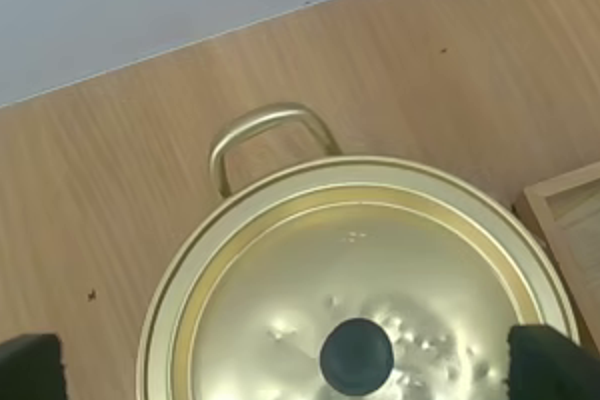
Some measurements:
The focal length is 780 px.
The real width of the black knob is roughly 0.03 metres.
